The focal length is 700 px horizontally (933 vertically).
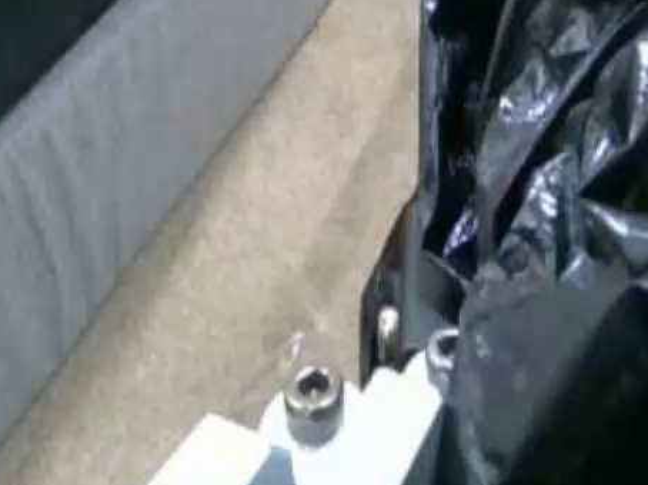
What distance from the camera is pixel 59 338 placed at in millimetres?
608

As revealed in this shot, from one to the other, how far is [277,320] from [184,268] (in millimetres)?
105

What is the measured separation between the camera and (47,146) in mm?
552

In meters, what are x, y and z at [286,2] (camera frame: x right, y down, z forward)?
(-0.043, -0.218, 0.849)

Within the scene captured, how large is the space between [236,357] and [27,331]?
0.16m

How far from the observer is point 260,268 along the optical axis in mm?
683

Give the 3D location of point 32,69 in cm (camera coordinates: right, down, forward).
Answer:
(-20.3, -9.4, 53.0)

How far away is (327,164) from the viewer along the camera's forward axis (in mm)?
766

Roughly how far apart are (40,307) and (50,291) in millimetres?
12

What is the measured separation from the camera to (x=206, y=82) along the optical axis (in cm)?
72.8

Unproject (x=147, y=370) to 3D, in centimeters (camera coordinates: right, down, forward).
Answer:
(-14.4, 7.9, 62.5)

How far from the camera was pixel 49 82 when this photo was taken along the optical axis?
54.6 cm

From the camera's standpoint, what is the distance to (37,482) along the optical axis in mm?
572

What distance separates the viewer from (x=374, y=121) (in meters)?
0.80

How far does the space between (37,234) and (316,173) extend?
28.7 centimetres

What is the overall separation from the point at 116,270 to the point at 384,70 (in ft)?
1.22

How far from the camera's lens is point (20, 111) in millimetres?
526
